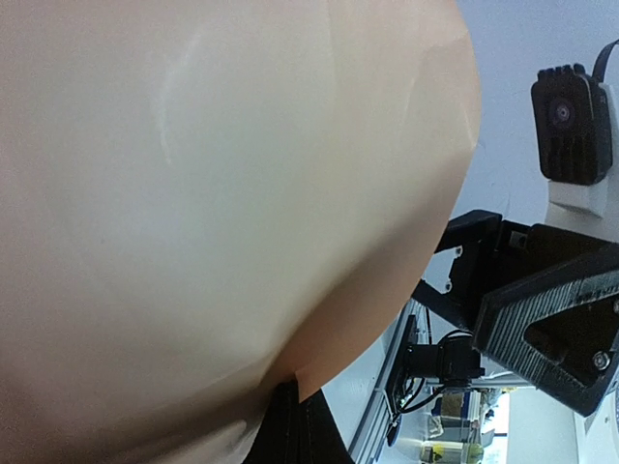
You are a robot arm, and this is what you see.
The distance from the camera to point (571, 317) is 95 millimeters.
The camera depth at point (458, 404) is 727 millimeters.
The real-world distance between point (458, 404) and point (531, 163) is approximately 640 millimeters.
The camera is separated from point (521, 100) by 446 millimeters.
Depth comparison of point (459, 288) and point (470, 383): the farther is point (470, 383).
In this image, the depth of point (531, 163) is roughly 478 millimeters.
